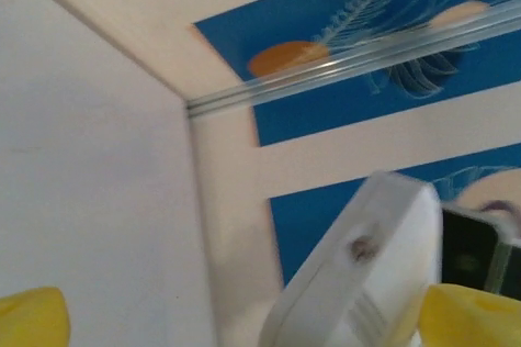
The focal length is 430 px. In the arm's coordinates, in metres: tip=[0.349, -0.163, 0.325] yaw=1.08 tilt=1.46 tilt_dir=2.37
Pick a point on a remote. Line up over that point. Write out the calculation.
Remote: pixel (367, 280)
Going straight down, the gripper lands at: (243, 307)
Offset right in the picture: about -0.008 m (measured in the arm's xy plane; from this camera angle, the point appears right of the landing spot)
Offset up in the picture: about -0.003 m
Picture right, in the arm's axes = (cos(yaw), sin(yaw)) = (cos(1.08), sin(1.08)) = (0.471, 0.882)
Picture up, in the arm's axes = (-sin(yaw), cos(yaw)) = (-0.882, 0.471)
Move = offset right * picture right + offset up * picture up = -0.008 * (0.471, 0.882) + (-0.003) * (-0.882, 0.471) = (-0.001, -0.008) m
Goal = tip + move = (0.349, -0.163) + (-0.001, -0.008) = (0.348, -0.171) m
Distance to move = sqrt((-0.001)^2 + (-0.008)^2) = 0.008 m
Lined up to begin with (within 0.02 m)? 0.008 < 0.02, so yes
